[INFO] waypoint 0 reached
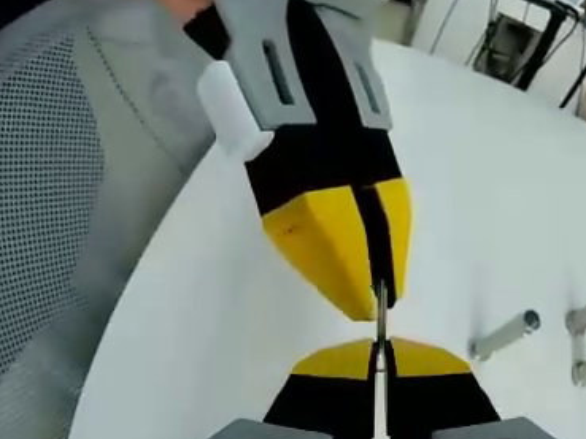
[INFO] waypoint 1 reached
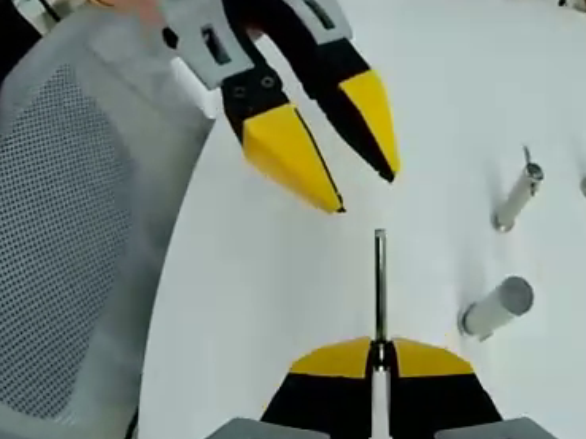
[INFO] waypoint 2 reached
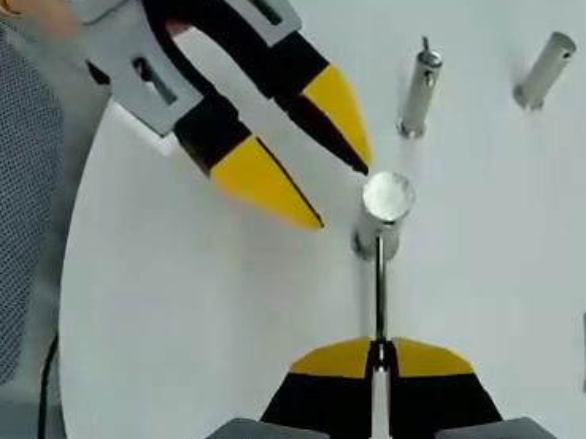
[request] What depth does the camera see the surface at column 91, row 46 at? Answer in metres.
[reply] 0.102 meters
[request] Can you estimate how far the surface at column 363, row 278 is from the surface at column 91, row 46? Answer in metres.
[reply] 0.169 meters
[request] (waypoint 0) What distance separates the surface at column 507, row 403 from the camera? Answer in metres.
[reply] 0.170 meters
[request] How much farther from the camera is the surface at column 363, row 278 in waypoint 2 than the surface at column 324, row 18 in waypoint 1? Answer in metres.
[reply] 0.034 meters
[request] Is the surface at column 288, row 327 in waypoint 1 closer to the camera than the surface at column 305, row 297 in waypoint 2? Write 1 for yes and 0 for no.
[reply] 0
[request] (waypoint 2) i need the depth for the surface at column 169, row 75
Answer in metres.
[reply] 0.112 meters
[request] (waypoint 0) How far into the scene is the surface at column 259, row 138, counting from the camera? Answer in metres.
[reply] 0.096 meters
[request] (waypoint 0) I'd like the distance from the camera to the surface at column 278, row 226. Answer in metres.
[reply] 0.106 meters
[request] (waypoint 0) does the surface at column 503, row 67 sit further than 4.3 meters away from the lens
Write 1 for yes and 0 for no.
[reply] 0
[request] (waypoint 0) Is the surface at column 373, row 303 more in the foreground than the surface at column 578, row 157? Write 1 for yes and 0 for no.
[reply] 1
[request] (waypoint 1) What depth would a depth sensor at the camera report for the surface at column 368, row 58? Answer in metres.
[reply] 0.321 meters
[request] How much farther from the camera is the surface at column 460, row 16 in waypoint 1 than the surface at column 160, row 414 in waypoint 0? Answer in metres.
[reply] 0.187 meters
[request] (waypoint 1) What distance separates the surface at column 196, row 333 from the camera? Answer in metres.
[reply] 0.212 meters
